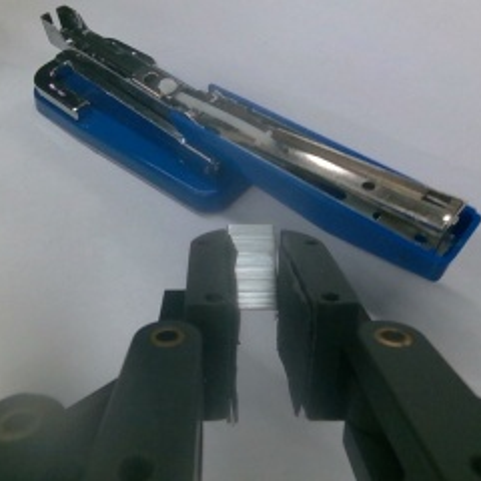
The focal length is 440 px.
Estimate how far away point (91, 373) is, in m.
0.15
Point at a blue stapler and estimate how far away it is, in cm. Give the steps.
Position in the image: (203, 143)
Endpoints: (217, 208), (265, 109)
Span in the image = √((265 - 217)² + (208 - 109)²) = 110 px
Physical span ≈ 4.3 cm
Distance = focal length × physical span / span in the image = 440 × 4.3 / 110 = 17.2 cm
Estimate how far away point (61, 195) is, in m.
0.20
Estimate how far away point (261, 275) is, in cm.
9.3
